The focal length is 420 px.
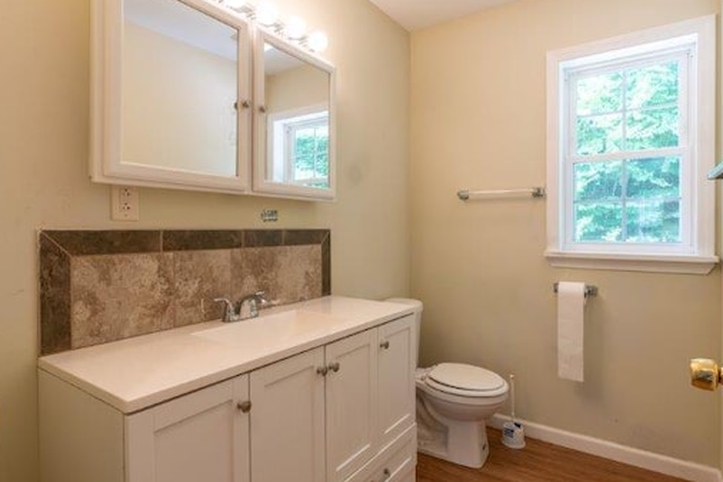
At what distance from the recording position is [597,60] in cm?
232

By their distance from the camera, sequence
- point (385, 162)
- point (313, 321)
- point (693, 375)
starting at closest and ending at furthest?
point (693, 375) → point (313, 321) → point (385, 162)

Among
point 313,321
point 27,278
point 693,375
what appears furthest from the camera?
point 313,321

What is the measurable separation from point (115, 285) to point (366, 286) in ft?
4.69

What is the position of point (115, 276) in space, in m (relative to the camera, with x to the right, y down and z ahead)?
(-0.77, 0.11, 1.28)

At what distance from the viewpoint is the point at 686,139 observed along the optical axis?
84.3 inches

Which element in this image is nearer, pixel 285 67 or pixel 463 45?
pixel 285 67

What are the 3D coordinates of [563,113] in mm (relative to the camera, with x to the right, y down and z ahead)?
(1146, -728, 2412)

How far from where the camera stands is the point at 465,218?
8.74ft

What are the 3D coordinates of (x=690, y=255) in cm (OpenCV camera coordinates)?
(157, 7, 208)

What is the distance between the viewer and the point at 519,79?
2463 mm

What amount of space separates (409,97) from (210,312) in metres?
2.00

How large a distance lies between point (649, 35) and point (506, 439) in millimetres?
2244

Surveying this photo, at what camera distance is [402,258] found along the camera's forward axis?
2808 mm

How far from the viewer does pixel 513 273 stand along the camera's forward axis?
8.27ft

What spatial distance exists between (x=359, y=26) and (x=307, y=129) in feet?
2.90

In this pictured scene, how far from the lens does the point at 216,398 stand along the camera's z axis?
1045mm

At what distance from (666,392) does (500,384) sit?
0.80 m

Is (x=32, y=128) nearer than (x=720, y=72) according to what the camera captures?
Yes

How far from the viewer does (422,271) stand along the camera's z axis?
2841 millimetres

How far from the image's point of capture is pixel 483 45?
2568mm

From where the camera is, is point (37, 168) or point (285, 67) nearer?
point (37, 168)

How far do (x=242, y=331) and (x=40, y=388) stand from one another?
61 centimetres
